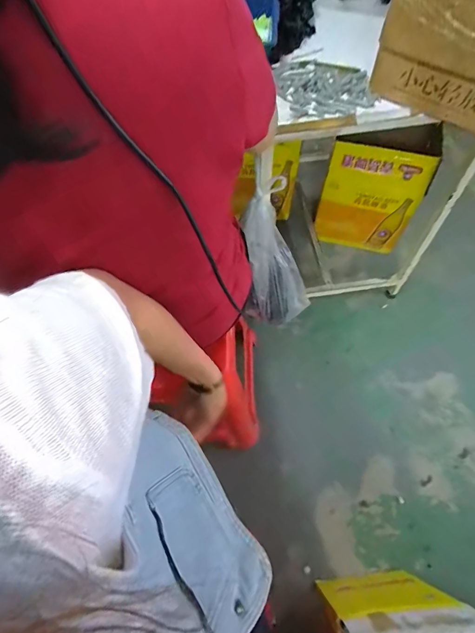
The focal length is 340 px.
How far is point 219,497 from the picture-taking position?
43.4cm

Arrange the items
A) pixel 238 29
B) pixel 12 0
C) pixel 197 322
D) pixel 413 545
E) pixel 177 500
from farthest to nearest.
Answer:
1. pixel 413 545
2. pixel 197 322
3. pixel 177 500
4. pixel 238 29
5. pixel 12 0

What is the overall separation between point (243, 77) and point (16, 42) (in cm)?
17.4

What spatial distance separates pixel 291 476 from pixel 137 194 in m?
0.945

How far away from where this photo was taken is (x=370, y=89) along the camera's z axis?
0.595 metres

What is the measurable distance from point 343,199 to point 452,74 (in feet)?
2.028

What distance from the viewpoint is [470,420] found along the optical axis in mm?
1032

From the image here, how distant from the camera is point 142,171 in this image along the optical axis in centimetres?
31.2

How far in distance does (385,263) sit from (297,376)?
21.21 inches

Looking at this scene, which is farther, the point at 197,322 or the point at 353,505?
the point at 353,505

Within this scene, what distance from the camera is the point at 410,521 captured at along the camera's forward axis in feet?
3.147

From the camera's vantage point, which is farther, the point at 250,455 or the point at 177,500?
the point at 250,455

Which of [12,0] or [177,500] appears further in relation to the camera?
[177,500]

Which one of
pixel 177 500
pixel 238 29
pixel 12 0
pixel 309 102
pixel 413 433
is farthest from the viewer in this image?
pixel 413 433

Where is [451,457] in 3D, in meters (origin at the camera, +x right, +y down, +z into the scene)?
(0.629, 0.414, 1.014)

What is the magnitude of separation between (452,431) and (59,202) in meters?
1.179

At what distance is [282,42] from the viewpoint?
682mm

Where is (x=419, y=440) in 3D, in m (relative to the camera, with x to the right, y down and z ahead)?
(0.554, 0.376, 1.046)

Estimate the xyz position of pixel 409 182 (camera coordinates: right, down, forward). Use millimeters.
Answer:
(515, -402, 1033)

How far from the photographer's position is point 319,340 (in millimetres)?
1205

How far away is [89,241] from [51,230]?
0.037 metres

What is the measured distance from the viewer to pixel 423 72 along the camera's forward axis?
533 millimetres

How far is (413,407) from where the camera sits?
3.514 ft
